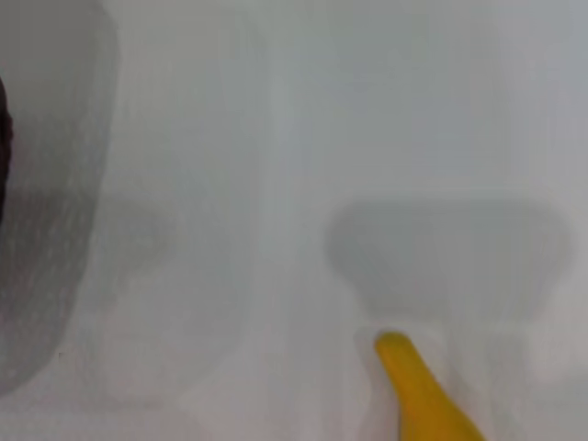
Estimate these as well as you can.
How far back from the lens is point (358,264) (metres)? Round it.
0.24 metres
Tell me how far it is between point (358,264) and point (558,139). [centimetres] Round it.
11 centimetres
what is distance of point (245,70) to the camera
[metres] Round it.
0.27 metres
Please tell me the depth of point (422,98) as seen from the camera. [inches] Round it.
10 inches
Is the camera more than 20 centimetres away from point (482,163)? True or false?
True
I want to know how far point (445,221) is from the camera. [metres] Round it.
0.24 metres
